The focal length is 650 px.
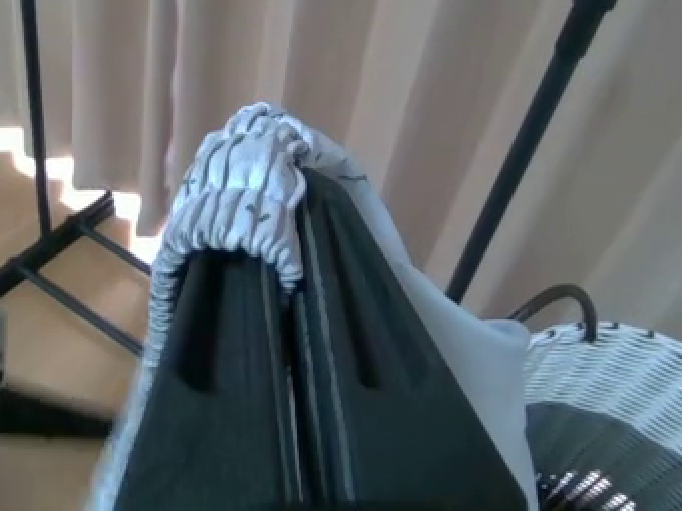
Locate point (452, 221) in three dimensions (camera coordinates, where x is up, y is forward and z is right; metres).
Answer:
(0.050, 0.990, 0.157)

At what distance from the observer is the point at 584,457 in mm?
911

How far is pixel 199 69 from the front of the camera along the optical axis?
39.54 inches

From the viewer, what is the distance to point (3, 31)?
3.763ft

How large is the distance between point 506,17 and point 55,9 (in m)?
0.75

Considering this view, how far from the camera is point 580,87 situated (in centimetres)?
78.9

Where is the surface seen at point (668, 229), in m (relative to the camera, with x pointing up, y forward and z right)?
(0.033, 0.847, 0.381)

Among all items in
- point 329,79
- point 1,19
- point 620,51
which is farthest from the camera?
point 1,19

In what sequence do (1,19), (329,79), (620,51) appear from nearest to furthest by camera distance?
(620,51), (329,79), (1,19)

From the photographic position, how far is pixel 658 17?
713 millimetres

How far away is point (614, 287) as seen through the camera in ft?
3.04

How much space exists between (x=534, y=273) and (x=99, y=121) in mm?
771

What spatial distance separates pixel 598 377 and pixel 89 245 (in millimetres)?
915

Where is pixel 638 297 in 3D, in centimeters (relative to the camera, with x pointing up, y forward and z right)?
(-5.2, 91.9, 37.6)

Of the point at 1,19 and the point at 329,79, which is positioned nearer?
the point at 329,79

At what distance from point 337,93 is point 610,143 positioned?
34.5 cm

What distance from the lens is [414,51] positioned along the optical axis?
84.8cm

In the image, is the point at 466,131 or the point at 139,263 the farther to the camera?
the point at 139,263

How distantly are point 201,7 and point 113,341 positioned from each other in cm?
58.6

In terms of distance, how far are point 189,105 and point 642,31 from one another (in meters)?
0.66

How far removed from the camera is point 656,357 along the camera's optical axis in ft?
2.66

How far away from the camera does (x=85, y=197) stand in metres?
1.33

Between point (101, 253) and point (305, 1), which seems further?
point (101, 253)
